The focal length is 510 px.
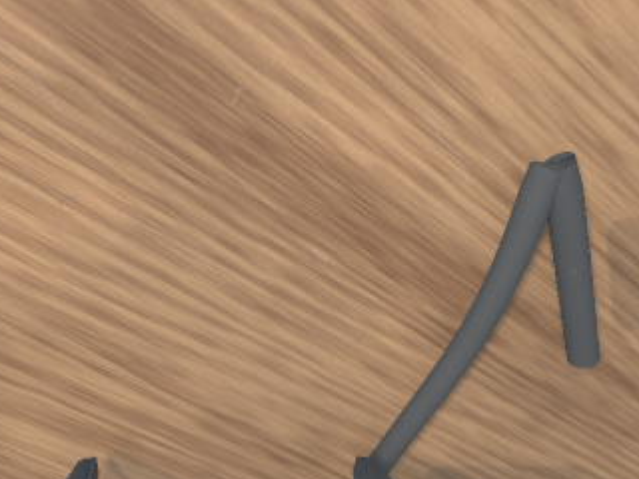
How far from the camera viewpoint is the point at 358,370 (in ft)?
0.459

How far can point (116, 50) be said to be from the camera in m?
0.096

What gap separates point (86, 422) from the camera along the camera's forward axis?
127 millimetres

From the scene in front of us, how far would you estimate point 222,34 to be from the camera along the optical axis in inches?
3.94

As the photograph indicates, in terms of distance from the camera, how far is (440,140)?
11.9cm

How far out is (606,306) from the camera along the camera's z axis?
14.8 cm

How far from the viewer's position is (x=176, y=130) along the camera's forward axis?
0.104 m

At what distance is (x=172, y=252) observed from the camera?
11.4 centimetres

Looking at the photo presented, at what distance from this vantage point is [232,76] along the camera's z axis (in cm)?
10.3
